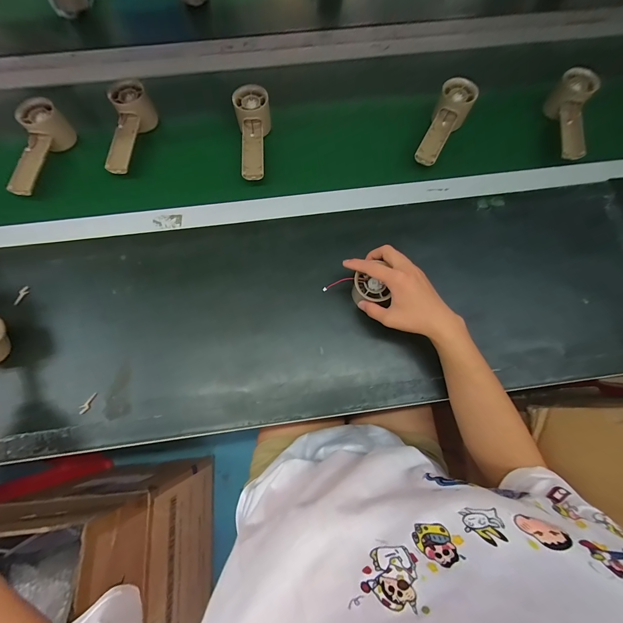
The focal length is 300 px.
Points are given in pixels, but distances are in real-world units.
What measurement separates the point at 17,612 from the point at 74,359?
0.852 feet

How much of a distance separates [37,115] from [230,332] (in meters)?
0.474

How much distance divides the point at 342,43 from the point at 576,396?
736 millimetres

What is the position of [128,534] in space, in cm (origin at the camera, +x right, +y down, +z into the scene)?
(-34.9, 42.6, 57.4)

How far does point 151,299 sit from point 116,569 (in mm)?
509

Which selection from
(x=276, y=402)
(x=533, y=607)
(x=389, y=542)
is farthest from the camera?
(x=276, y=402)

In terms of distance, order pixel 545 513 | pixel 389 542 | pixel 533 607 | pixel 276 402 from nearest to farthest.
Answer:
1. pixel 533 607
2. pixel 389 542
3. pixel 545 513
4. pixel 276 402

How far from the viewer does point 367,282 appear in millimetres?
409

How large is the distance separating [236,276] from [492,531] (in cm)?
39.0

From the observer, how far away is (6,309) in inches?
16.89

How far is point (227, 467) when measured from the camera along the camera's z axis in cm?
102.4

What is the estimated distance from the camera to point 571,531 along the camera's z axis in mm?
232

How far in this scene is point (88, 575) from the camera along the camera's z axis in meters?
0.482

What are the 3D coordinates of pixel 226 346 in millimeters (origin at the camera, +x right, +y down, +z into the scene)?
(-120, 50, 424)

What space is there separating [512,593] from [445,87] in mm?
636

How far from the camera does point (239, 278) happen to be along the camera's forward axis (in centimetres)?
44.0

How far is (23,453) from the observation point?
1.230 feet

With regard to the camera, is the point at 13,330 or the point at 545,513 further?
the point at 13,330

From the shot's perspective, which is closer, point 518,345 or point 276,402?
point 276,402

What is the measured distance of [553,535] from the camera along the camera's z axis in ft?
0.697

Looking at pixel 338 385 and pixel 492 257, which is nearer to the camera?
pixel 338 385

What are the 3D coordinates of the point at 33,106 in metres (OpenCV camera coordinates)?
(-0.442, -0.326, 0.479)

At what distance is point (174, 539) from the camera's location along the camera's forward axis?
0.728m
